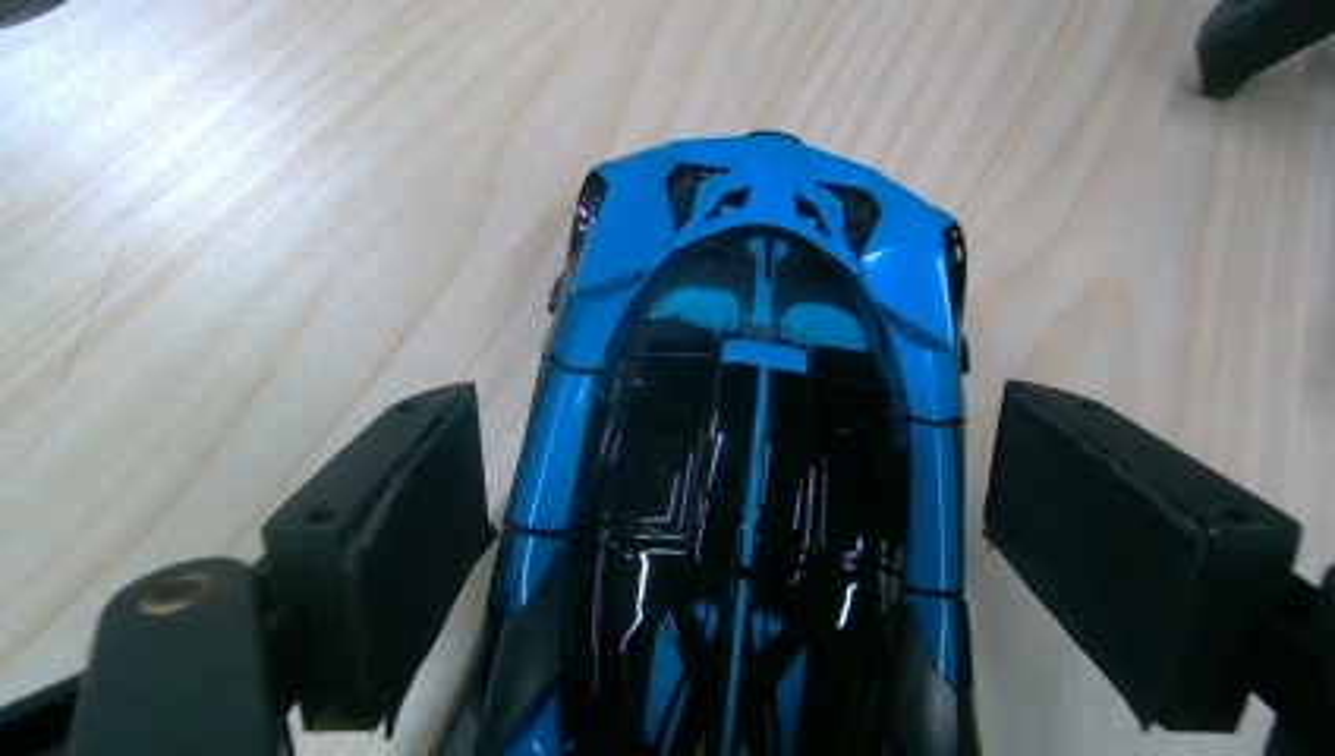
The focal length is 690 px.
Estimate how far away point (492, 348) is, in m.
0.129
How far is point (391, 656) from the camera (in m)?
0.068
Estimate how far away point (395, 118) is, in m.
0.155
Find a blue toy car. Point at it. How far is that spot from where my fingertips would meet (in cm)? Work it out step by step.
Where the fingertips would meet: pixel (726, 423), depth ≈ 11.4 cm
Blue toy car: pixel (728, 618), depth ≈ 7.2 cm
Forward = object depth − fingertip depth = 7.2 − 11.4 = -4.2 cm
Right of the fingertips ≈ -0.3 cm
Down from the fingertips ≈ 1.8 cm
Total distance = √(forward² + right² + down²) = √((-4.2)² + (-0.3)² + 1.8²) = 4.6 cm
